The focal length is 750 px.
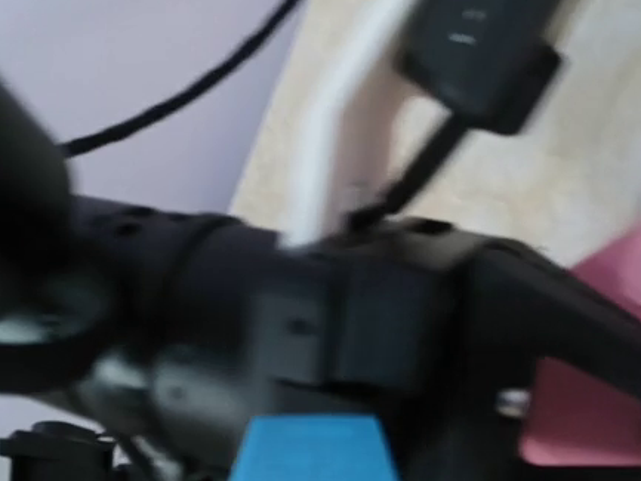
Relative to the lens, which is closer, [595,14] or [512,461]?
[512,461]

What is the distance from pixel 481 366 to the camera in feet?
0.444

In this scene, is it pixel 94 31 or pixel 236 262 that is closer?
pixel 236 262

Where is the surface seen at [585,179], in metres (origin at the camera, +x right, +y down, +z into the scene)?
(0.091, -0.021, 0.251)

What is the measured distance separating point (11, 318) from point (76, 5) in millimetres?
444

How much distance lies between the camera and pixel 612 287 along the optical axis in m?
0.167

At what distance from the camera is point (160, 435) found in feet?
0.532

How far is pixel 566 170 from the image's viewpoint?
10.23 inches

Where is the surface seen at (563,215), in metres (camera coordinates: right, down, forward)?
(0.085, -0.009, 0.258)

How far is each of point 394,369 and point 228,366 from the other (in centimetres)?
3.7

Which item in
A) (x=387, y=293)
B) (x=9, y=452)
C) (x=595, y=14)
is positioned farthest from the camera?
(x=9, y=452)

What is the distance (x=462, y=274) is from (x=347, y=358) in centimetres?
2.7

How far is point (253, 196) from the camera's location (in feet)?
1.760

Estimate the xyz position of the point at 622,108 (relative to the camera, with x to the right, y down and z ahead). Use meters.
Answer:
(0.100, -0.043, 0.239)

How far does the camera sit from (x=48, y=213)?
0.138 m

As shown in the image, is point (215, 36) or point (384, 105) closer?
point (384, 105)

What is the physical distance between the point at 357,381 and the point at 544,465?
64 mm

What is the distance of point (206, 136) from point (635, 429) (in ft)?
1.628

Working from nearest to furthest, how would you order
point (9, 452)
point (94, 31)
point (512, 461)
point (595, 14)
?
point (512, 461) < point (595, 14) < point (9, 452) < point (94, 31)

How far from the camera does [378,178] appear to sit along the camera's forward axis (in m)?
0.148

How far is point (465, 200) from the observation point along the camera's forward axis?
1.020 feet

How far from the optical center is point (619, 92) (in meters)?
0.241

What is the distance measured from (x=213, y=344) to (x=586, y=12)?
19.3cm
